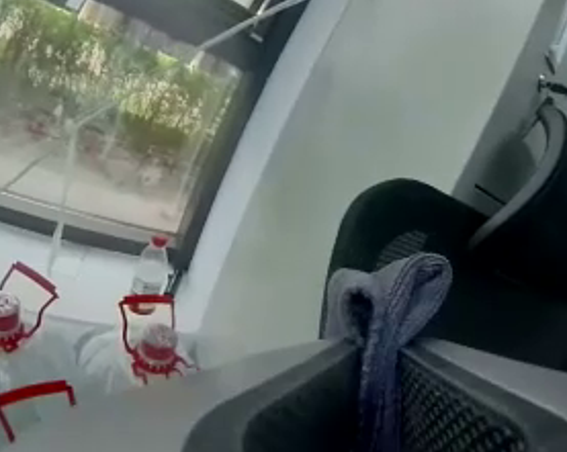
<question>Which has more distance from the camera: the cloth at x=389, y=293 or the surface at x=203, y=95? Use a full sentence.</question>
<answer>In this photo, of the surface at x=203, y=95 and the cloth at x=389, y=293, the more distant one is the surface at x=203, y=95.</answer>
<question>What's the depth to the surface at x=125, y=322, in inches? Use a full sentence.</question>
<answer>The surface at x=125, y=322 lies at roughly 23.5 inches from the camera.</answer>
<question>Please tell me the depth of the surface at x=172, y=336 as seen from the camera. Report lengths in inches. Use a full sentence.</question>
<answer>The depth of the surface at x=172, y=336 is 22.6 inches.</answer>
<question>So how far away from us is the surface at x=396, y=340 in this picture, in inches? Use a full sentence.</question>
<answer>The distance between the lens and the surface at x=396, y=340 is 3.8 inches.</answer>
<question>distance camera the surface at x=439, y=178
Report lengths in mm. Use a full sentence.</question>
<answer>The depth of the surface at x=439, y=178 is 273 millimetres.</answer>
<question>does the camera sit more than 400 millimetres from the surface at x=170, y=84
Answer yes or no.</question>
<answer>Yes</answer>
